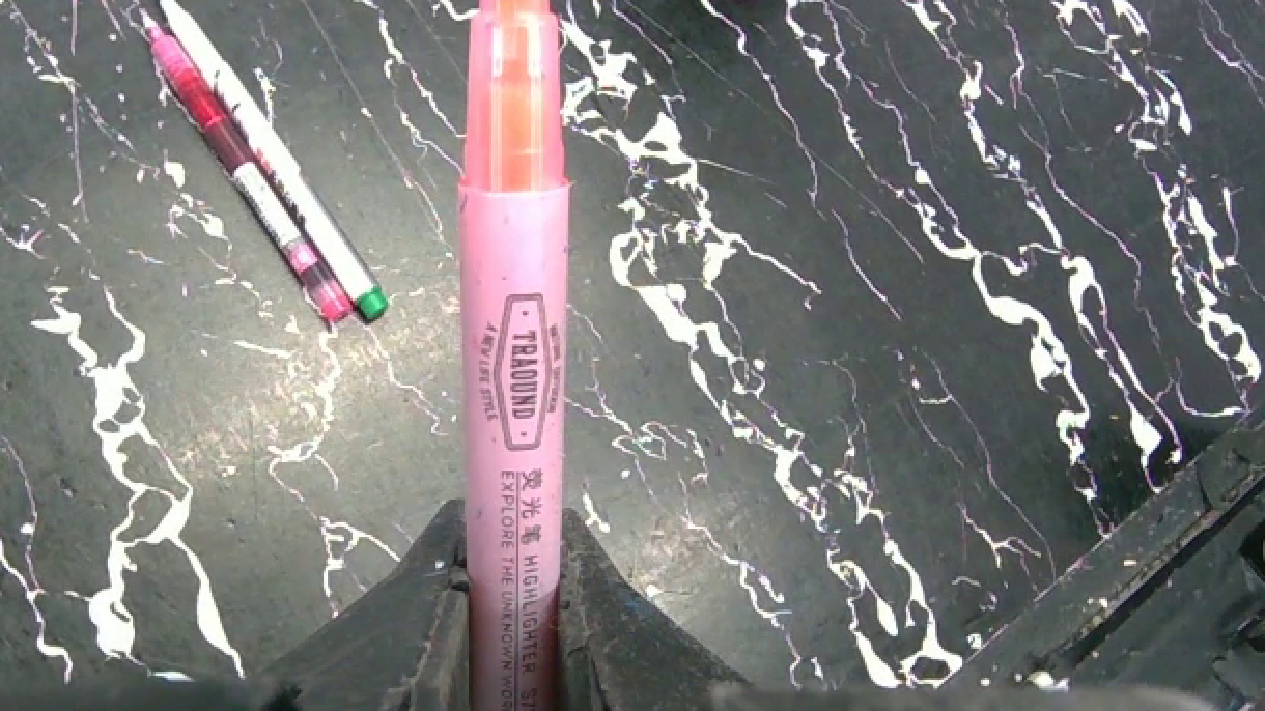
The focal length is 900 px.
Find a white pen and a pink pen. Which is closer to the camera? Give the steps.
White pen: at (270, 154), depth ≈ 29.9 cm
Pink pen: at (515, 181), depth ≈ 8.7 cm
Depths: 8.7 < 29.9
Closer: pink pen
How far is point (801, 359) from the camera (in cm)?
35.5
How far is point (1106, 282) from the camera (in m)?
0.408
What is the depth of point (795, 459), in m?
0.347
